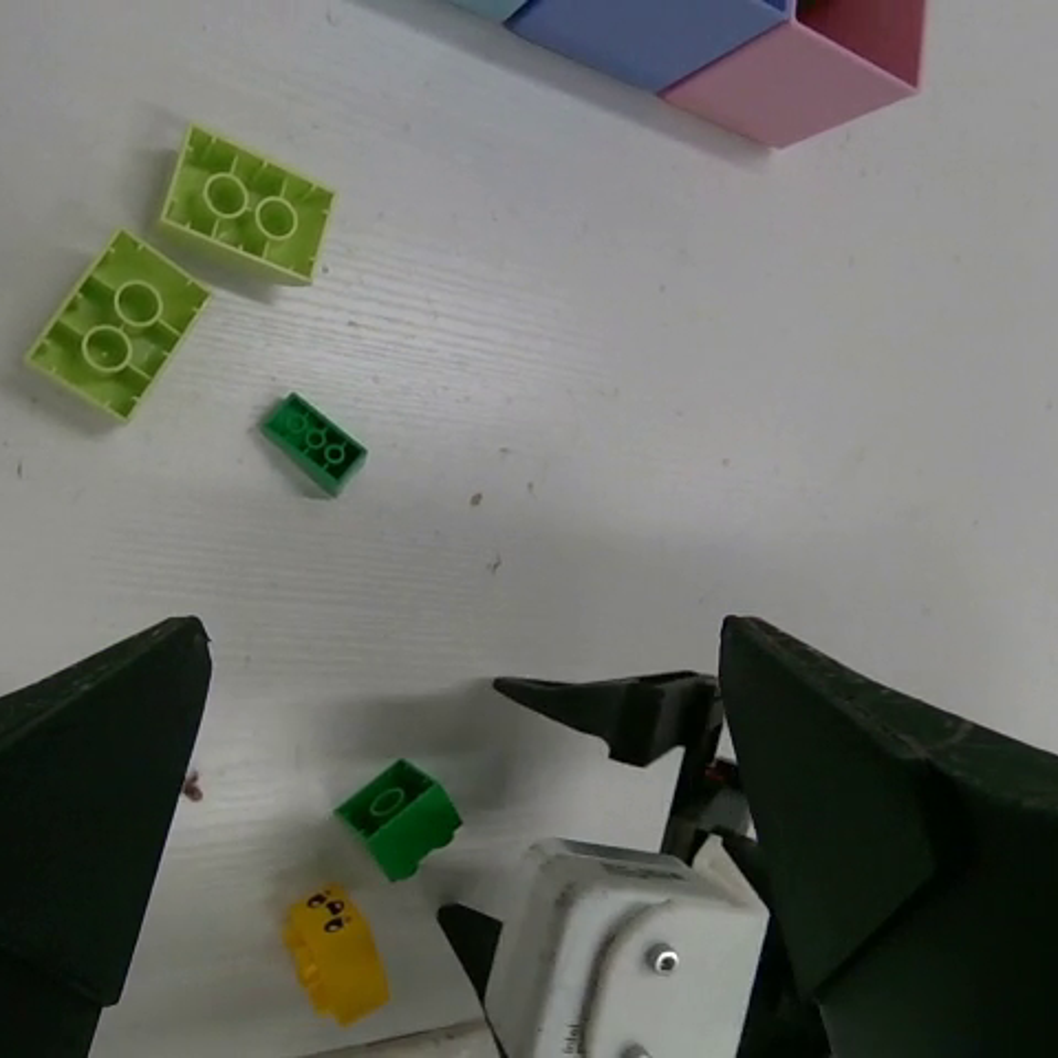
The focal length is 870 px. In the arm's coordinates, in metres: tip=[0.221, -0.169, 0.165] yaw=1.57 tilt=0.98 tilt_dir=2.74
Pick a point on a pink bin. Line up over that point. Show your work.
Pink bin: at (845, 56)
Spot straight below the gripper: (239, 582)
Error right in the image ≈ 0.203 m
Error up in the image ≈ 0.188 m
Image right, in the arm's axes = (cos(yaw), sin(yaw)) = (cos(1.57), sin(1.57)) = (0.001, 1.000)
Image up, in the arm's axes = (-sin(yaw), cos(yaw)) = (-1.000, 0.001)
Move = error right × image right + error up × image up = 0.203 × (0.001, 1.000) + 0.188 × (-1.000, 0.001) = (-0.188, 0.203) m
New position = tip + move = (0.221, -0.169) + (-0.188, 0.203) = (0.033, 0.034) m
Distance to move = √((-0.188)² + 0.203²) = 0.277 m
Lined up before the move (within 0.02 m)? 0.277 ≥ 0.02, so no
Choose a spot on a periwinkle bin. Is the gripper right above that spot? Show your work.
Periwinkle bin: at (644, 42)
Spot straight below the gripper: (239, 582)
Error right in the image ≈ 0.144 m
Error up in the image ≈ 0.198 m
Image right, in the arm's axes = (cos(yaw), sin(yaw)) = (cos(1.57), sin(1.57)) = (0.001, 1.000)
Image up, in the arm's axes = (-sin(yaw), cos(yaw)) = (-1.000, 0.001)
Move = error right × image right + error up × image up = 0.144 × (0.001, 1.000) + 0.198 × (-1.000, 0.001) = (-0.198, 0.144) m
New position = tip + move = (0.221, -0.169) + (-0.198, 0.144) = (0.023, -0.025) m
Distance to move = √((-0.198)² + 0.144²) = 0.245 m
Lined up (within 0.02 m)? 0.245 ≥ 0.02, so no
